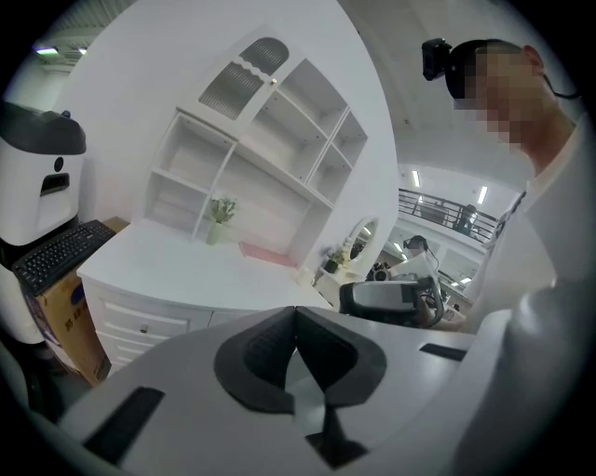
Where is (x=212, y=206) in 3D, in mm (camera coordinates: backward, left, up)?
(-614, 388, 155)

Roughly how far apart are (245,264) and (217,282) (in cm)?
23.8

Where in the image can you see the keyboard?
(57,256)

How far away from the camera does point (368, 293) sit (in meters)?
0.109

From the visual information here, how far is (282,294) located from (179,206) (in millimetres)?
723

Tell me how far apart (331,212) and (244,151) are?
0.635 metres

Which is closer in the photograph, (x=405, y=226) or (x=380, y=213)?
(x=380, y=213)

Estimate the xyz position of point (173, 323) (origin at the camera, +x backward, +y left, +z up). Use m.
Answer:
(-0.287, 0.335, -0.235)

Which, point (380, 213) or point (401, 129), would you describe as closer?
point (380, 213)

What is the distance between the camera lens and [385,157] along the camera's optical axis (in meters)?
1.360

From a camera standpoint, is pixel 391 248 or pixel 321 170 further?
pixel 391 248

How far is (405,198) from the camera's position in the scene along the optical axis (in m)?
3.702

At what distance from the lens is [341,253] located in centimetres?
141.5

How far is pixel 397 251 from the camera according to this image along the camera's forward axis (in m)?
4.112

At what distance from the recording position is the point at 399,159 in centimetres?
364.9

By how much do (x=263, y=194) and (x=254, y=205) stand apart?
3.56 inches

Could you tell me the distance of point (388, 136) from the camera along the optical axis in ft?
4.182

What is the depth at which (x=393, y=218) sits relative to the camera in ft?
6.714
